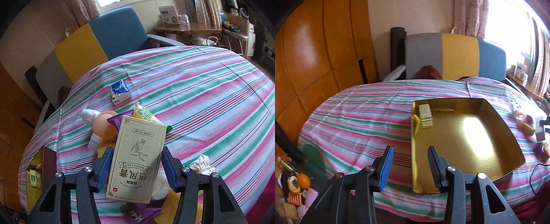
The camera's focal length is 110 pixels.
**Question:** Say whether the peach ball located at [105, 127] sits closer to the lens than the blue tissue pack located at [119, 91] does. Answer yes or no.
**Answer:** yes

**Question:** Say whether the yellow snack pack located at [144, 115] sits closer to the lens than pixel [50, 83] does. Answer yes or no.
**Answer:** yes

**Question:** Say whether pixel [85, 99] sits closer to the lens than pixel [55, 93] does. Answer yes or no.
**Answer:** yes

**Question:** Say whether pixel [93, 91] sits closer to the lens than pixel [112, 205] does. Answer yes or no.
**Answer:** no

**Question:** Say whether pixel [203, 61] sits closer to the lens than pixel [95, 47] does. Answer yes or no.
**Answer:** yes

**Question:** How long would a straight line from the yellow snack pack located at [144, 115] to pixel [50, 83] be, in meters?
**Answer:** 1.049

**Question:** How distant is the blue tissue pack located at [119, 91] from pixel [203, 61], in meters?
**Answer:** 0.309

